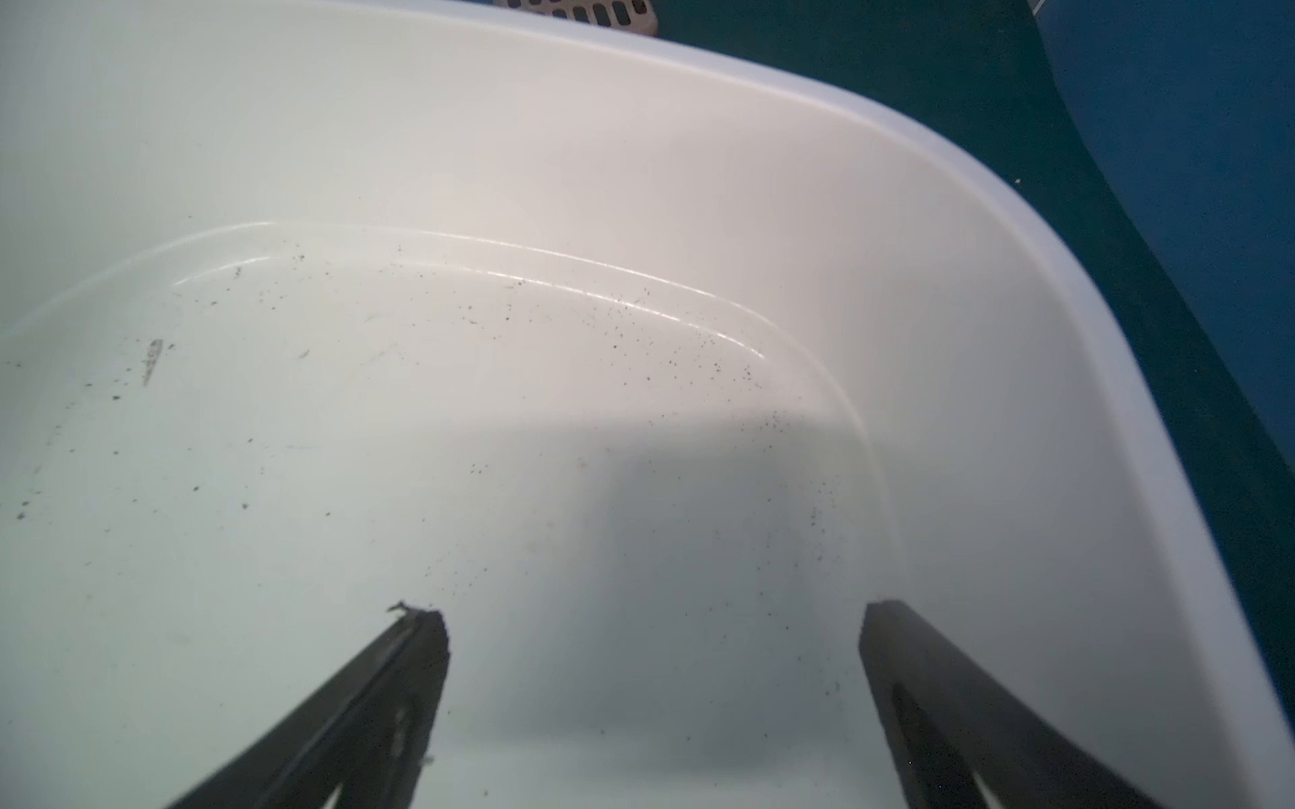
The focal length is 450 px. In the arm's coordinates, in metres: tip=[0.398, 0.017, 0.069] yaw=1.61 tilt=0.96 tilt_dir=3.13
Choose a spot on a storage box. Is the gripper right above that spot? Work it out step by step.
Storage box: at (630, 174)
Where the gripper would land: (634, 651)
Error right in the picture ≈ -0.007 m
Error up in the picture ≈ 0.121 m
Picture right, in the arm's axes = (cos(yaw), sin(yaw)) = (cos(1.61), sin(1.61)) = (-0.039, 0.999)
Picture up, in the arm's axes = (-sin(yaw), cos(yaw)) = (-0.999, -0.039)
Move = error right * picture right + error up * picture up = -0.007 * (-0.039, 0.999) + 0.121 * (-0.999, -0.039) = (-0.121, -0.012) m
New position = tip + move = (0.398, 0.017) + (-0.121, -0.012) = (0.277, 0.005) m
Distance to move = sqrt((-0.121)^2 + (-0.012)^2) = 0.122 m
Lined up (within 0.02 m)? 0.122 >= 0.02, so no
